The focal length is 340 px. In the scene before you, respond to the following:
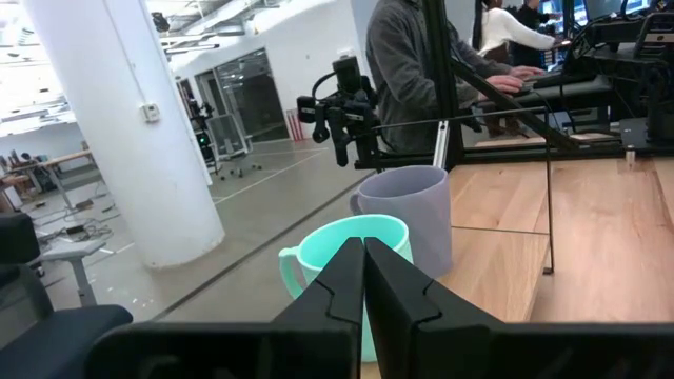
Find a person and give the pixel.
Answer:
(410, 63)

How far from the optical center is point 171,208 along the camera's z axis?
2.818 m

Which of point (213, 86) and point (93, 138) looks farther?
point (213, 86)

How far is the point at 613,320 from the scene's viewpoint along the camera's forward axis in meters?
0.297

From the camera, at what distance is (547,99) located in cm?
104.9

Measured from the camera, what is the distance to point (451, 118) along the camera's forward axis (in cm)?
77.6

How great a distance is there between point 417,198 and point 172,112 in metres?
3.020

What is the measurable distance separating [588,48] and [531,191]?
0.401 m

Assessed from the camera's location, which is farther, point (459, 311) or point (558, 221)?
point (558, 221)

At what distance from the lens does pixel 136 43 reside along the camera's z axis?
8.636ft

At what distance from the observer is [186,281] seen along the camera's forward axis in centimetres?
257.5

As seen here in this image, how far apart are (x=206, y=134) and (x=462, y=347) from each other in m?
5.787

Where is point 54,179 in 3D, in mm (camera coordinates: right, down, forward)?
(-3504, -157, 4228)

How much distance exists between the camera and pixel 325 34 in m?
5.407

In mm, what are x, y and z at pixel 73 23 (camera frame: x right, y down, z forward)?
(-1754, -1125, 2270)

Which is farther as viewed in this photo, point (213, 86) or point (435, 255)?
point (213, 86)

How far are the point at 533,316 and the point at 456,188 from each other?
1.193ft

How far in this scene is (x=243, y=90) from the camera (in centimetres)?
573.8
